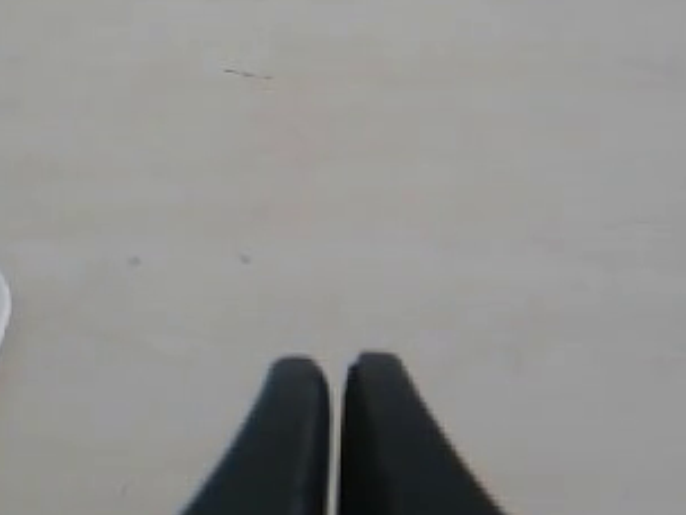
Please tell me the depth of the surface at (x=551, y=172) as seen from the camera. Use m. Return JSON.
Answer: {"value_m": 0.419}
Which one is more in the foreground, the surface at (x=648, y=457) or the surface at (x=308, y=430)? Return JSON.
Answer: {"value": "surface at (x=308, y=430)"}
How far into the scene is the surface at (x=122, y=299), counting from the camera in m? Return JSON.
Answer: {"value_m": 0.391}
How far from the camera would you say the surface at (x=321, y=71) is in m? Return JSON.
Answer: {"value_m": 0.484}
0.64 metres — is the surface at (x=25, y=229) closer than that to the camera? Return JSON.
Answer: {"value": true}
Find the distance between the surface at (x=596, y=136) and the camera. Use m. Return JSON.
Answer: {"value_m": 0.432}
